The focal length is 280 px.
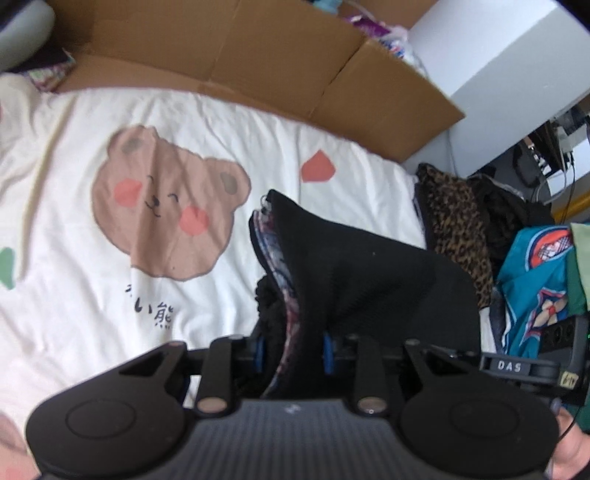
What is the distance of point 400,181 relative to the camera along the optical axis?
51.7 cm

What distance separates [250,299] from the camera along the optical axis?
0.308 metres

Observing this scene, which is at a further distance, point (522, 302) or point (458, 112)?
point (522, 302)

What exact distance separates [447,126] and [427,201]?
0.159 meters

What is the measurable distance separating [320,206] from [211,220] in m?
0.167

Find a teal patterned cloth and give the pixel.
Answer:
(538,281)

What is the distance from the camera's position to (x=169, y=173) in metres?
0.311

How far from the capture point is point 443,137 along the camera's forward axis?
492mm

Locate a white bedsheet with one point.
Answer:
[74, 281]

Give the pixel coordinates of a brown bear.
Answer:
(166, 214)

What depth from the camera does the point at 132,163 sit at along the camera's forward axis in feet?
0.946

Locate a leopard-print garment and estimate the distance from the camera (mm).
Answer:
[457, 222], 431 mm

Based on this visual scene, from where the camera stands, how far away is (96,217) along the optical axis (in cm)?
25.0

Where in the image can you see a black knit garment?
(369, 281)

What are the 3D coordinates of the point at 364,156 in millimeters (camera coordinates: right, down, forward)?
(134, -201, 484)

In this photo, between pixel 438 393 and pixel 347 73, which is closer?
pixel 438 393

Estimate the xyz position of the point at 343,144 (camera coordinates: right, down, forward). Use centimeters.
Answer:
(9.3, -22.4, 48.4)

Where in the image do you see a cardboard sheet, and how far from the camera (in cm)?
[258, 59], 39.4 cm

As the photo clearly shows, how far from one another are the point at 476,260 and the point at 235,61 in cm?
56.9

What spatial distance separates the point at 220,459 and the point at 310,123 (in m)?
0.555

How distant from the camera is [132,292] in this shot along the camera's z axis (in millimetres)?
247

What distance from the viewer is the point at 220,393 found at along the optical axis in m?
0.066

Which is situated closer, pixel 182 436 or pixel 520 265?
pixel 182 436
